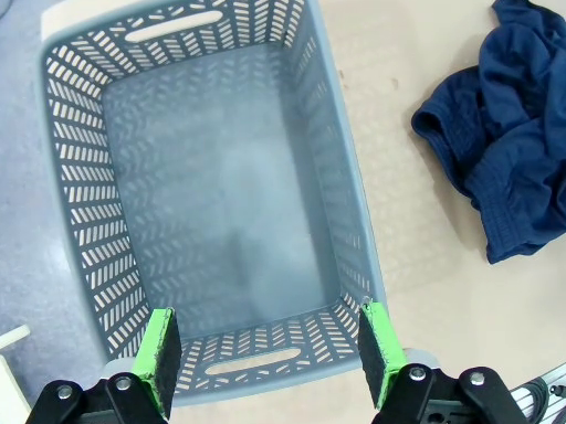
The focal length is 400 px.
Question: Can you tell me whether pixel (268, 250) or pixel (46, 211) is closer to the camera? Tell me briefly.
Answer: Should be pixel (268, 250).

Question: I want to know how far pixel (520, 182) is from the camera. Give it in centimetres. Tell me briefly.
Answer: Approximately 35.3cm.

Question: Pixel (507, 16) vs pixel (549, 131): is the first one nearer the camera? Return a boolean.
Answer: false

Question: Is pixel (425, 177) less than 70cm from the camera? Return a boolean.
Answer: true

Question: Where along the depth axis is pixel (192, 108), counting from the camera? Give it in centimetres. Tell me briefly.
Answer: About 38.2cm.

Question: Report the point-to-point distance between pixel (507, 16) and pixel (192, 108). Give it in centimetres. Tell me briefly.
Answer: Looks like 37.5cm.

Question: what's the real distance pixel (520, 182) to pixel (425, 177)
Give it in centimetres. Tell me briefly.
Answer: About 10.2cm, straight-line.

